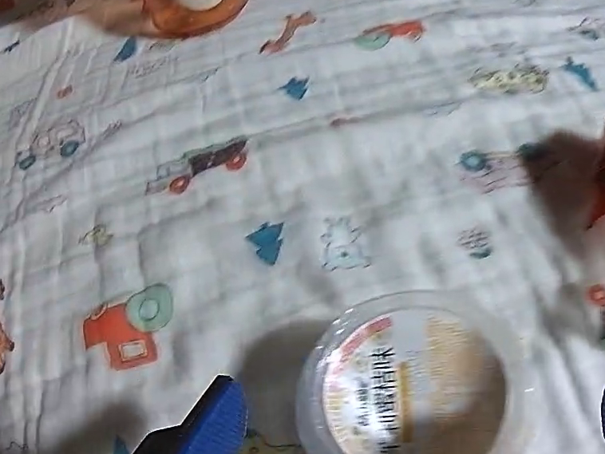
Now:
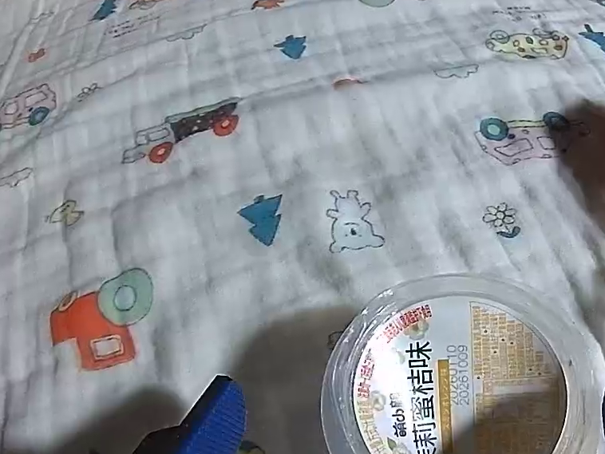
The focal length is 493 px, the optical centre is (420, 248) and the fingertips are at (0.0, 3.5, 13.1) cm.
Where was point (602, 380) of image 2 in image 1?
[560, 383]
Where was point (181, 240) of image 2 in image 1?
[198, 260]
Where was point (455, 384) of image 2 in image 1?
[414, 383]
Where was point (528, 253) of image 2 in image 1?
[498, 271]
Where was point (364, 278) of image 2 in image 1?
[351, 294]
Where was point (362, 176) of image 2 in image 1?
[353, 205]
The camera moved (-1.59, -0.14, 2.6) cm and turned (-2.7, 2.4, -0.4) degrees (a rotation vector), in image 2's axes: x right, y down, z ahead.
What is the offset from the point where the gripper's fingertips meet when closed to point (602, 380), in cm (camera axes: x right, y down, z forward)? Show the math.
Match in image 1: (560, 383)
Lens distortion: too large to triangulate
Depth ~ 15.2 cm
Right of the camera ~ 6.1 cm
Down from the camera ~ 4.4 cm
Offset = (right, down, depth) - fingertips = (6.1, 4.4, 15.2) - (0.0, 3.5, 13.1) = (6.1, 0.9, 2.1) cm
If I closed now, would that point be between the fingertips? no
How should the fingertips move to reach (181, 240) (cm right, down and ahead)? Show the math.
Match in image 1: (198, 260)
Lens distortion: too large to triangulate
Depth ~ 16.2 cm
Right of the camera ~ -8.6 cm
Down from the camera ~ -0.3 cm
Offset = (right, down, depth) - fingertips = (-8.6, -0.3, 16.2) - (0.0, 3.5, 13.1) = (-8.6, -3.8, 3.1) cm
If I closed now, would that point be between the fingertips? no
